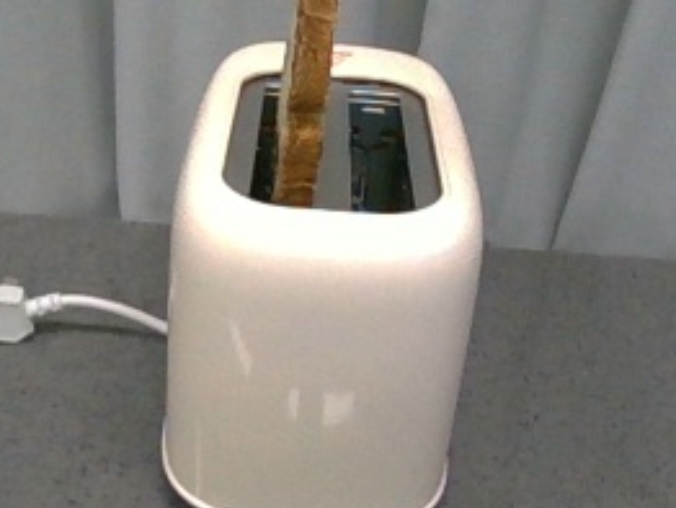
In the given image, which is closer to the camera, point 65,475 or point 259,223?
point 259,223

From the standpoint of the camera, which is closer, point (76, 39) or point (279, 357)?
point (279, 357)

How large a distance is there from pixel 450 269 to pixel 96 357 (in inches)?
9.92

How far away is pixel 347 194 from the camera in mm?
416

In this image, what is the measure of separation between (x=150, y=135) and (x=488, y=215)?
23.4 cm

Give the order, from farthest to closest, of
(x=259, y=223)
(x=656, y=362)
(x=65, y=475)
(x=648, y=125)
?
(x=648, y=125), (x=656, y=362), (x=65, y=475), (x=259, y=223)

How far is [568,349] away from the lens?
62.7 cm

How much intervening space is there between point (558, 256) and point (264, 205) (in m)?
0.367

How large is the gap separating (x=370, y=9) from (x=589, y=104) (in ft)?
0.510

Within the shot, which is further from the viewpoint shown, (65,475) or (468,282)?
(65,475)

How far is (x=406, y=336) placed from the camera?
15.90 inches

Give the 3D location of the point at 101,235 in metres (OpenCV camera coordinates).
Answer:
(-0.160, -0.012, 0.689)

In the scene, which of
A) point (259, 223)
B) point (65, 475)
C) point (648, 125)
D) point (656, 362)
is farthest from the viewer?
point (648, 125)

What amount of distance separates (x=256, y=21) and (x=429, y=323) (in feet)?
0.994

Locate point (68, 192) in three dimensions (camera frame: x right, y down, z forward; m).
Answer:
(-0.187, -0.042, 0.706)

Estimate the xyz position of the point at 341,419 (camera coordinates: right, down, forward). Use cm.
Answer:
(0.1, 6.8, 41.9)

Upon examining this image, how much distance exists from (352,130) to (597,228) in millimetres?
270

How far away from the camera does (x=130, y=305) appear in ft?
2.031

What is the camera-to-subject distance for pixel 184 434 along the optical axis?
1.442ft

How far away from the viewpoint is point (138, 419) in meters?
0.528

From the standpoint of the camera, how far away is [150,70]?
656 mm

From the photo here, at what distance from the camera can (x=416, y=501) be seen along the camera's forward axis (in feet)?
1.493

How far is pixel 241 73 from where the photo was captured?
51.0 centimetres
